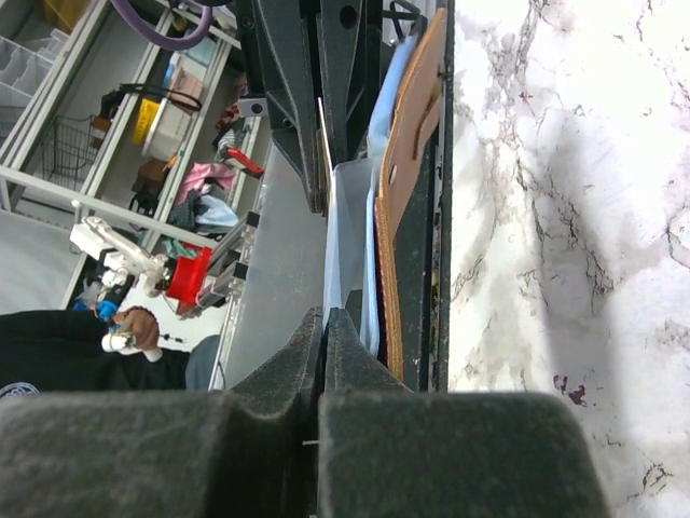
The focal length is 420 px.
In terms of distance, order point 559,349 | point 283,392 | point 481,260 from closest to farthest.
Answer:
point 283,392 < point 559,349 < point 481,260

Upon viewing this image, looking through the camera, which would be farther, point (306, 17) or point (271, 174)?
point (271, 174)

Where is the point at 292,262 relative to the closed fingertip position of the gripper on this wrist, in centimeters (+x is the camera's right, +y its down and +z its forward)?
(-7.7, -1.9, 48.2)

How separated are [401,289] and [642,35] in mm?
243

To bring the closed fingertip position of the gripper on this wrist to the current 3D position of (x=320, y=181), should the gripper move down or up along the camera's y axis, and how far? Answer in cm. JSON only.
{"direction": "up", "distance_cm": 5.3}

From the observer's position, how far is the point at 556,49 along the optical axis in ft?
1.007

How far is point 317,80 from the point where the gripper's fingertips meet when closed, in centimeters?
10.4

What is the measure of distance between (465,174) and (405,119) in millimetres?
230

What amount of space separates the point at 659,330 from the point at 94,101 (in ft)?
8.534

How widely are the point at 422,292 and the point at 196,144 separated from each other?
2.205 metres

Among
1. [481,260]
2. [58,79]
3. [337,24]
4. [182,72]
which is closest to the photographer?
[337,24]

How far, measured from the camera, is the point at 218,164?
2267 millimetres

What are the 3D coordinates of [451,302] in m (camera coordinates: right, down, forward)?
(0.077, 0.030, 0.318)

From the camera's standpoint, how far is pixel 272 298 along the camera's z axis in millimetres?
657

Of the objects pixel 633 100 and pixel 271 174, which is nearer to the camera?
pixel 633 100

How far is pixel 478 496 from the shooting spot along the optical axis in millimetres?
29

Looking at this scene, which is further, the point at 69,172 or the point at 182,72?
the point at 182,72

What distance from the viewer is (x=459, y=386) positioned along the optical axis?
0.284m

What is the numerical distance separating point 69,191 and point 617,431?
2118 millimetres

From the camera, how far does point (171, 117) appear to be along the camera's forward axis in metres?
2.165

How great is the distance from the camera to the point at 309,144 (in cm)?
17.6

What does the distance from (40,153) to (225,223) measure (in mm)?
940

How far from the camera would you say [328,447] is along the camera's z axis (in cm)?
3.1

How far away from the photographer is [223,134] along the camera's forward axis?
8.760 ft

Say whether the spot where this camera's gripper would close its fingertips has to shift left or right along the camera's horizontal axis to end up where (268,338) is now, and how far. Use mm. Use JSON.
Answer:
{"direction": "left", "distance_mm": 109}

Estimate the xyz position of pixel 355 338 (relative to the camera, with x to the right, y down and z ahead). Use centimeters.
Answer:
(0.2, 2.0, 11.1)

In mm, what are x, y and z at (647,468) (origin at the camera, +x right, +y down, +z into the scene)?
(129, 89, 180)
